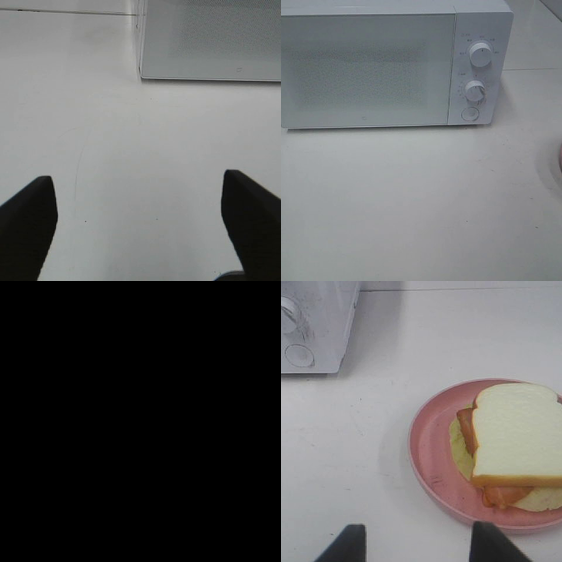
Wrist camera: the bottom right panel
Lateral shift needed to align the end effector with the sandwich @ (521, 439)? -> Right 11.3 centimeters.
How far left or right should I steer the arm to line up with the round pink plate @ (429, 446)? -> Right 2.0 centimeters.
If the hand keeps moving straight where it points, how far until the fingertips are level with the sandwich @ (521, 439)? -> 27.0 centimeters.
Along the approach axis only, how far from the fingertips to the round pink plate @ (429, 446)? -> 32.0 centimeters.
